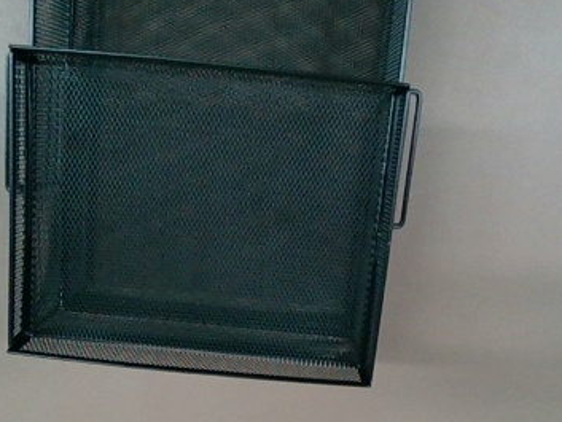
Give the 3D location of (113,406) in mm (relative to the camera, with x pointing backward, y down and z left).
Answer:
(-569, 185, 158)

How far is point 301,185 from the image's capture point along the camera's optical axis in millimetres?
536

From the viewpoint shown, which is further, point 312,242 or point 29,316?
point 312,242

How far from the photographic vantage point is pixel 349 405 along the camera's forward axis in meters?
0.567

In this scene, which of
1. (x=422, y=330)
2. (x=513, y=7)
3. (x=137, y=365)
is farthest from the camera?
(x=422, y=330)

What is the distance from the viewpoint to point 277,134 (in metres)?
0.531

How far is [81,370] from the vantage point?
1.853ft

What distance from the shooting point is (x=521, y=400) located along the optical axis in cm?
56.5

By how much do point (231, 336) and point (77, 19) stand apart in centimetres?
26.8

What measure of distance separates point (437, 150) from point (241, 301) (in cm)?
21.7

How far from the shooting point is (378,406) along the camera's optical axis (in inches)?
22.32

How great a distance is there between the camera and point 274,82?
415 mm

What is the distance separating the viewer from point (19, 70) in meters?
0.393

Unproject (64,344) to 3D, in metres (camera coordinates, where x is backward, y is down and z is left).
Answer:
(-0.414, 0.091, 0.148)

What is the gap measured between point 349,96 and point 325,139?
0.394 ft

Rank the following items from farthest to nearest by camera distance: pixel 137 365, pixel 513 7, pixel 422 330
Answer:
pixel 422 330 > pixel 513 7 > pixel 137 365

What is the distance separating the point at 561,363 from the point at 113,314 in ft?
1.344

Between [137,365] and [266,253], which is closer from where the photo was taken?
[137,365]

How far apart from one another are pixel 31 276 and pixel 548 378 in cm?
45.7

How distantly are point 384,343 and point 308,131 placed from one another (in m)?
0.204

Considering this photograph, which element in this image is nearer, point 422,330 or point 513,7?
point 513,7

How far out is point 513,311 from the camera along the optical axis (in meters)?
0.554

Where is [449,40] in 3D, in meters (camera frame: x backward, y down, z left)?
(-0.525, -0.142, -0.141)
